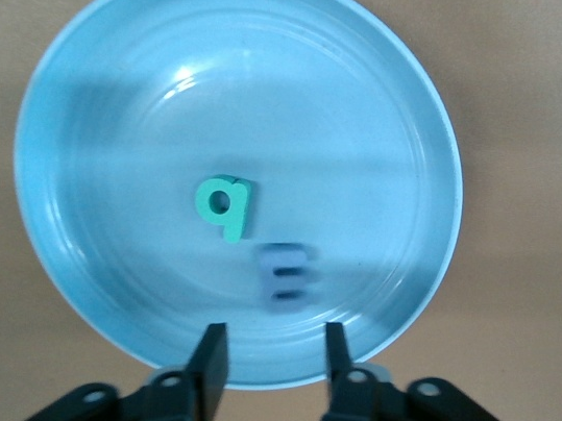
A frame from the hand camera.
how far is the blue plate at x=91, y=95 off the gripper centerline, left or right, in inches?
Approximately 3.3in left.
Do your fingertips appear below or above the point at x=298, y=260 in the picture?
In the picture, the fingertips are below the point at x=298, y=260.
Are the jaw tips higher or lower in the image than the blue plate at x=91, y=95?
In the image, the jaw tips appear lower than the blue plate at x=91, y=95.
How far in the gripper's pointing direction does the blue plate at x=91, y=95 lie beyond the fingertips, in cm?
Something like 2.3cm.
